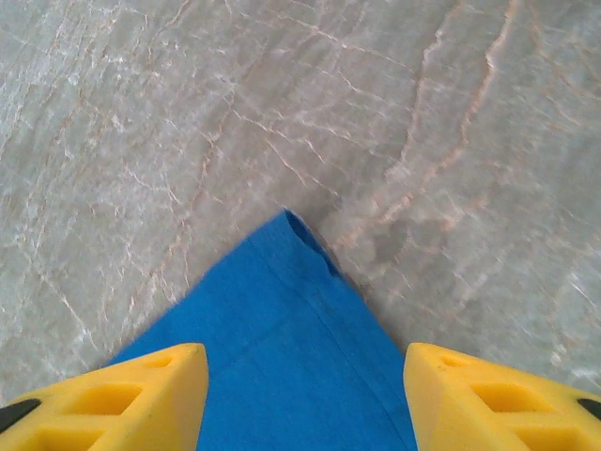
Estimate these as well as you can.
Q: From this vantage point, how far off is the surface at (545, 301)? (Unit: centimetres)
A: about 12 centimetres
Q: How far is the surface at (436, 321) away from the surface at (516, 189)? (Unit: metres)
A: about 0.06 metres
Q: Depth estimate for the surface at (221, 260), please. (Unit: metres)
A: about 0.16 metres
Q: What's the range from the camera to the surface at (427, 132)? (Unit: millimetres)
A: about 138 millimetres
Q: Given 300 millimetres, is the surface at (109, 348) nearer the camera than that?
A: yes
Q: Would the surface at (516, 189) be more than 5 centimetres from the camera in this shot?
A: yes
